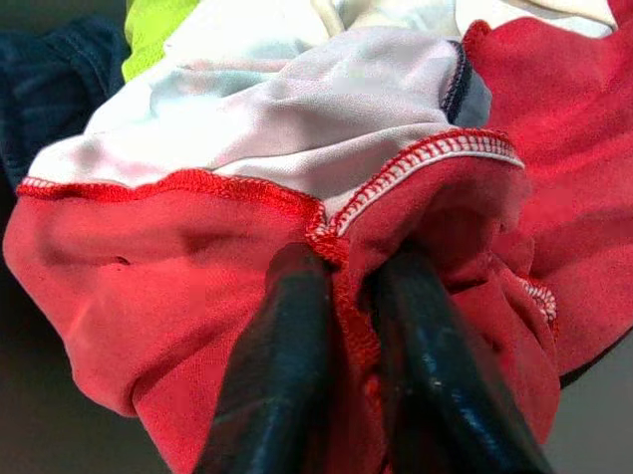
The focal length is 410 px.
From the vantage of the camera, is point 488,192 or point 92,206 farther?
point 92,206

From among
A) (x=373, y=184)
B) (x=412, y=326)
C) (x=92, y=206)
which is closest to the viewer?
(x=412, y=326)

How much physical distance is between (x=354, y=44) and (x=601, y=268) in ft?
0.370

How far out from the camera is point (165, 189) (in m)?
0.108

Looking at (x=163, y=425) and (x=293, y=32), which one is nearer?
(x=163, y=425)

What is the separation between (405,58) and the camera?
10.5cm

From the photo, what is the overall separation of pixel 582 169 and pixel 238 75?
11.8cm

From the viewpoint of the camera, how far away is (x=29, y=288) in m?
0.122

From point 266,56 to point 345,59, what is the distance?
35 millimetres

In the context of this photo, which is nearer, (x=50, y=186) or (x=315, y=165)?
(x=315, y=165)

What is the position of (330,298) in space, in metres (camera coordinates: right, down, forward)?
(0.003, 0.011, 0.074)

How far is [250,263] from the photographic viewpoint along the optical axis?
4.02 inches

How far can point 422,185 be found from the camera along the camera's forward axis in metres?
0.077

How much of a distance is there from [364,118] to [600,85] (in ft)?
0.342

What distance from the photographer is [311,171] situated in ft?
0.312

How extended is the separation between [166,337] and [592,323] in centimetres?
13.8

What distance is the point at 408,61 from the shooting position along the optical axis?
0.342 feet

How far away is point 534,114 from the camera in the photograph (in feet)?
0.437

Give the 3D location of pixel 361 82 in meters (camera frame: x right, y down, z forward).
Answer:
(0.011, -0.038, 0.098)

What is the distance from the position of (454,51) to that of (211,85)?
68 millimetres

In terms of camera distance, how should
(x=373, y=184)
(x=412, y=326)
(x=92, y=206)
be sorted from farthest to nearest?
(x=92, y=206) → (x=373, y=184) → (x=412, y=326)

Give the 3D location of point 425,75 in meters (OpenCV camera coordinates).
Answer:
(0.027, -0.041, 0.101)

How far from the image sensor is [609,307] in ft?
0.447
